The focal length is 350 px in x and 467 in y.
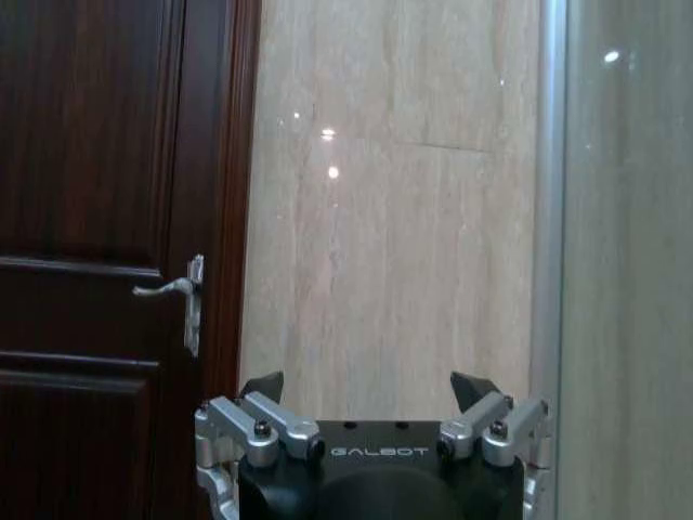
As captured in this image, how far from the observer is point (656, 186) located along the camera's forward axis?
61.9 cm

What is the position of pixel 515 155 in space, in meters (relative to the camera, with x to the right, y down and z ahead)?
(0.291, -0.143, 0.620)

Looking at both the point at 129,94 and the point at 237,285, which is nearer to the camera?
the point at 237,285

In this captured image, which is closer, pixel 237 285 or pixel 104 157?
pixel 237 285

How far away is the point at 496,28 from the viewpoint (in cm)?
63.2

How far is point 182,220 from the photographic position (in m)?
0.688

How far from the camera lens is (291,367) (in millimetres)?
587

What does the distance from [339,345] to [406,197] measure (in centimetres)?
22.2

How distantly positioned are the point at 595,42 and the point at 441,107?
265mm

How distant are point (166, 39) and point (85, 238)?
34.0 cm

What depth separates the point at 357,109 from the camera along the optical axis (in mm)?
615

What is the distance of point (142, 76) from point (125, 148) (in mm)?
116

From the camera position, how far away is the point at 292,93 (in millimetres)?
614

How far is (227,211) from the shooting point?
0.578 metres

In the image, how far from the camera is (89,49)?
701mm

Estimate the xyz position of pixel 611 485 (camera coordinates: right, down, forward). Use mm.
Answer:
(466, 300, 624)

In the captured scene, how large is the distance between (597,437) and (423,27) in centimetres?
61.5

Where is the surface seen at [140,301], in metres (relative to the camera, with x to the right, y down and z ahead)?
(-0.412, 0.056, 0.677)

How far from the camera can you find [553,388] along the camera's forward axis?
56.3cm

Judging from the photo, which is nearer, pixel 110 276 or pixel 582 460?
pixel 582 460

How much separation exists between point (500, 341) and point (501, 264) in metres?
0.100
